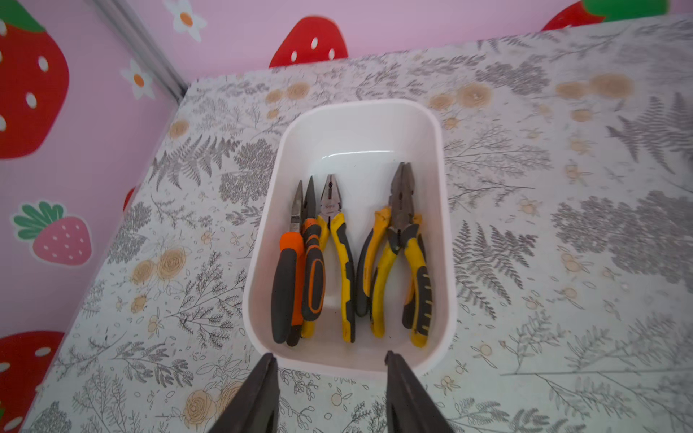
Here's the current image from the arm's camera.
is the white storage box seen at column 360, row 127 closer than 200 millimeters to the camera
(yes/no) No.
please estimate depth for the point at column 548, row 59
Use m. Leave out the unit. 0.317
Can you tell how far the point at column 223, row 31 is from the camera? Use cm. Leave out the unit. 40.3
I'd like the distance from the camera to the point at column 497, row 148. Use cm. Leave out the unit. 27.8
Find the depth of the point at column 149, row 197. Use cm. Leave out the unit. 37.9
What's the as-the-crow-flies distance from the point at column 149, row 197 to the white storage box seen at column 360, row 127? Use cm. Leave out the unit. 34.1
